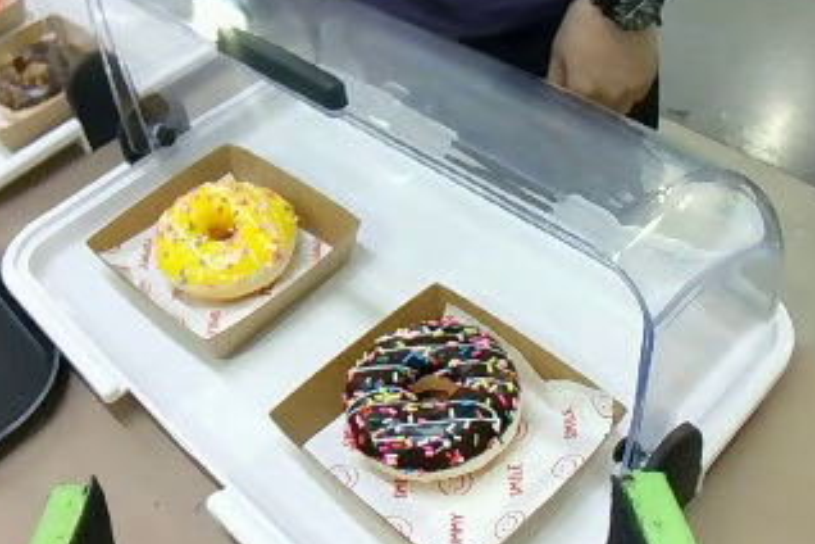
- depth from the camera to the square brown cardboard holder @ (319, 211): 0.61m
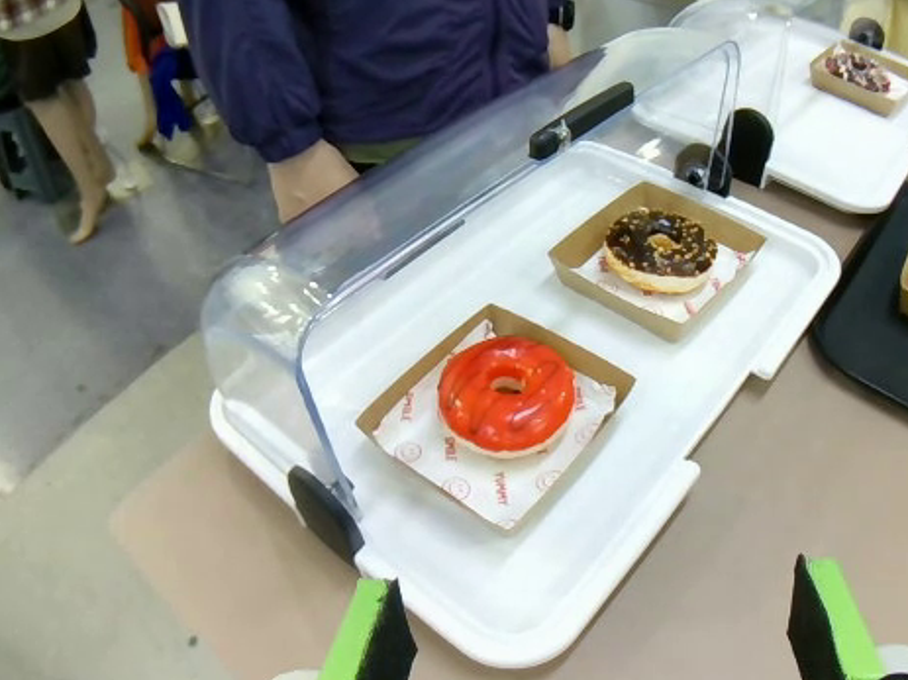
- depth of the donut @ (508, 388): 0.47m
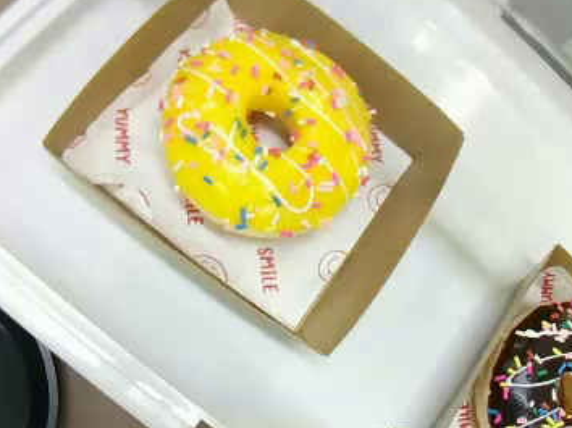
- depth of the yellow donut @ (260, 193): 0.23m
